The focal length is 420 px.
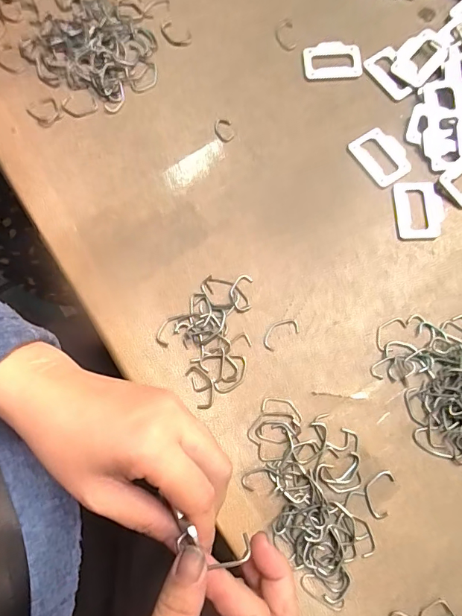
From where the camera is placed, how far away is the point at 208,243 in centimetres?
35.5

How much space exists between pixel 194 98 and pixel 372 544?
398 mm

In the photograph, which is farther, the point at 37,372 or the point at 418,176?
the point at 418,176

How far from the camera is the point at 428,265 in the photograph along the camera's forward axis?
0.346 m

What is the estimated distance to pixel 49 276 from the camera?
0.742 m

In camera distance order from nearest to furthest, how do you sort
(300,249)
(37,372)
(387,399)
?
(37,372)
(387,399)
(300,249)

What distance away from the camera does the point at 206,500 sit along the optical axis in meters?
0.200

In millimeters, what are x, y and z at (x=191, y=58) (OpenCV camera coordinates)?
(-36, -231, 416)

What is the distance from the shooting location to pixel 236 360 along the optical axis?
0.326 metres

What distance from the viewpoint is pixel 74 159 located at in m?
0.381

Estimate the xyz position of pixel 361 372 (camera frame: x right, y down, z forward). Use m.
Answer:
(0.101, 0.051, 0.319)

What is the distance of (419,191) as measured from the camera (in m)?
0.366

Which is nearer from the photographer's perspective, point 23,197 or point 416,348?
point 416,348

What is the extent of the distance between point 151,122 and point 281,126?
0.116m

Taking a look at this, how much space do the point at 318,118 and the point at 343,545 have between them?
35.6cm

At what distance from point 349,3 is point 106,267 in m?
0.347

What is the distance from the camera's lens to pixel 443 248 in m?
0.351

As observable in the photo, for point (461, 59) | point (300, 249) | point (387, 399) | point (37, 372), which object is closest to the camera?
point (37, 372)

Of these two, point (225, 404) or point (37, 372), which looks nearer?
point (37, 372)

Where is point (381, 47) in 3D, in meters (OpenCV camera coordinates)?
(0.141, -0.242, 0.412)

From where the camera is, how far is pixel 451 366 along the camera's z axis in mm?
313

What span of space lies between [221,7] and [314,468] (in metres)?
0.433

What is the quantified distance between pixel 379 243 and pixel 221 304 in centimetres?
14.1
